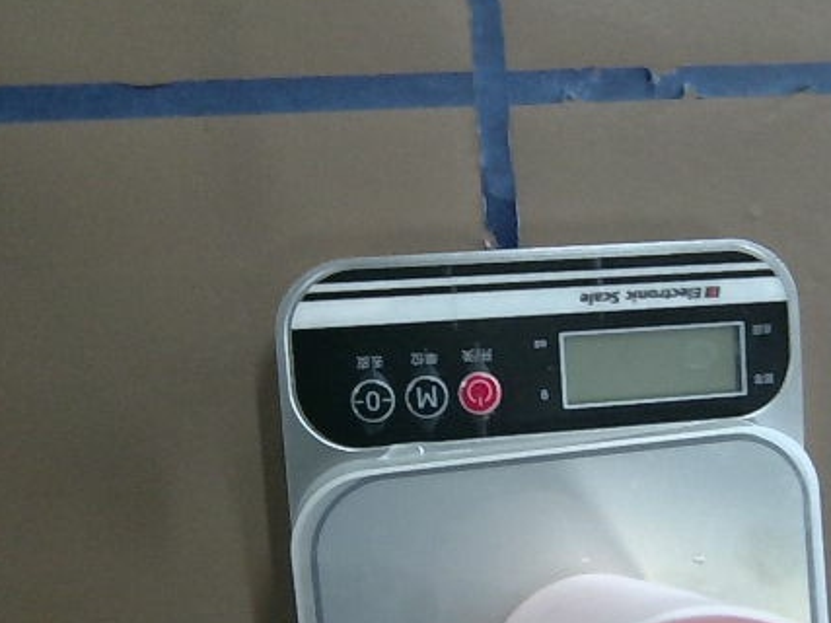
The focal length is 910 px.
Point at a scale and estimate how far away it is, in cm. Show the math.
Pixel: (512, 421)
Opposite edges: (295, 577), (819, 540)
Apparent size = sqrt((819 - 295)^2 + (577 - 540)^2) = 525 px
True size: about 14.3 cm
Depth = focal length * true size / apparent size = 910 * 14.3 / 525 = 24.8 cm
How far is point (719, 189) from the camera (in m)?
0.28
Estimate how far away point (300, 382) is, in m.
0.24
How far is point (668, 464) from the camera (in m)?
0.25
